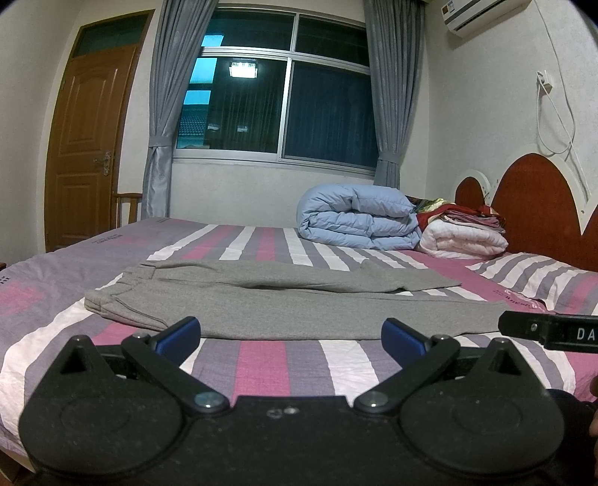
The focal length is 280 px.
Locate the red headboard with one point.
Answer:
(538, 198)

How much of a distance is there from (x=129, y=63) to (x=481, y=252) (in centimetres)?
267.3

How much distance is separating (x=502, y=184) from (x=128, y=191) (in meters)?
2.419

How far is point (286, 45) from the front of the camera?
1.769 meters

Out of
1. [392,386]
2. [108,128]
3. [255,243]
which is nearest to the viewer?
[392,386]

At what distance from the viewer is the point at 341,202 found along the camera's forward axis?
44.20 inches

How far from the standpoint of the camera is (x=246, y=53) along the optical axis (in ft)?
5.680

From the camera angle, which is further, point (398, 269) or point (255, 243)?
point (255, 243)

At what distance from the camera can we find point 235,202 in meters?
1.920

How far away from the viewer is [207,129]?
1843mm

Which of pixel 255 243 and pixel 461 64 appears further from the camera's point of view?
pixel 461 64

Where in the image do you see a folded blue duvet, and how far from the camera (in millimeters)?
(359, 219), 1143 millimeters

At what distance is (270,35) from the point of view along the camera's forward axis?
173.2 centimetres

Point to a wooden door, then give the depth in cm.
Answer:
[86, 150], 160.3 cm

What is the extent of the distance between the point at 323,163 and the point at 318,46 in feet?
3.415

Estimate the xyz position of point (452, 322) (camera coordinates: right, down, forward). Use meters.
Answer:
(0.300, 0.129, 0.457)

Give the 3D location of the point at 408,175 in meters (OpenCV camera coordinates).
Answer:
(0.914, -0.635, 2.039)

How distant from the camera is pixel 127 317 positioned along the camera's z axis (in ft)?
1.180

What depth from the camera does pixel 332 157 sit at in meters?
2.018

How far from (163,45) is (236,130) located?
94.9 cm
